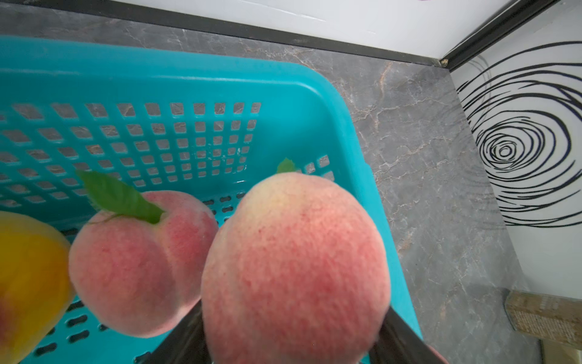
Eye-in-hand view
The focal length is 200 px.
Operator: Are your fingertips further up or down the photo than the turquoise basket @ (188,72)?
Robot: down
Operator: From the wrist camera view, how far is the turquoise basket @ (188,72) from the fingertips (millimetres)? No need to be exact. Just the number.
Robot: 108
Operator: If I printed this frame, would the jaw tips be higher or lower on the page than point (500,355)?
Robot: higher
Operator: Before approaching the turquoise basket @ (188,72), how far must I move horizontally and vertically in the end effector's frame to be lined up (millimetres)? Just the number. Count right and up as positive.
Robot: -45, 89
